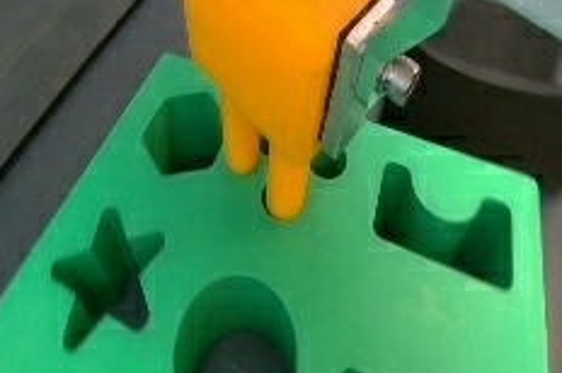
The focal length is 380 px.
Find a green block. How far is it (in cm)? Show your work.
Pixel: (405, 296)
Endpoints: (32, 251), (538, 251)
Size in pixels = 538 - 32 = 506 px
Physical size ≈ 24.5 cm
Distance = focal length * physical size / size in pixels = 380 * 24.5 / 506 = 18.4 cm
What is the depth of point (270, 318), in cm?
19.2
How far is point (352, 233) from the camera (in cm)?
18.5
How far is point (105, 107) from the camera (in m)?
0.313
